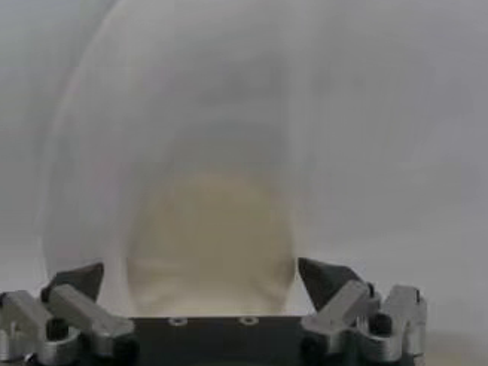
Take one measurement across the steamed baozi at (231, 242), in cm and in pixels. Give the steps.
True size: about 7.5 cm
Opposite edges: (134, 244), (291, 241)
Size in pixels = sqrt((291 - 134)^2 + (244 - 241)^2) = 157 px
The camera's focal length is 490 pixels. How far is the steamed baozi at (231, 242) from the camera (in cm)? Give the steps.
Distance from the camera = focal length * true size / size in pixels = 490 * 7.5 / 157 = 23.4 cm
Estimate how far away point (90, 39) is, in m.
0.233
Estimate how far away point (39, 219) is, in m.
0.237
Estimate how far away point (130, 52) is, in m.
0.214
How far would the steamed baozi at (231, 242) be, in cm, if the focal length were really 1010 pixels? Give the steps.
Distance from the camera = focal length * true size / size in pixels = 1010 * 7.5 / 157 = 48.2 cm
